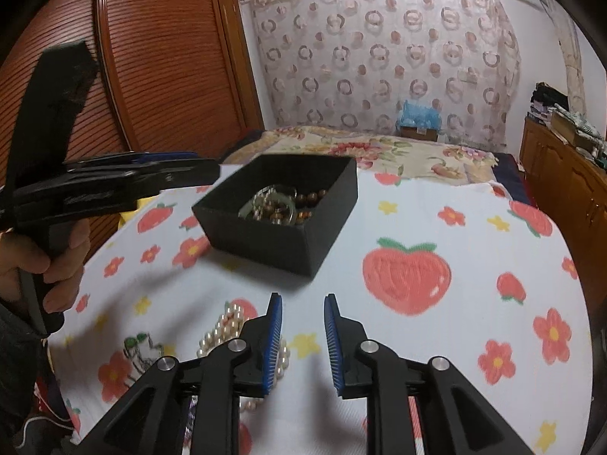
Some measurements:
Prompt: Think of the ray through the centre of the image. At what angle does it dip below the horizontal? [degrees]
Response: about 38 deg

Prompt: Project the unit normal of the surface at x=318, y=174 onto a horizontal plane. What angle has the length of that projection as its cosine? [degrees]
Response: about 10 deg

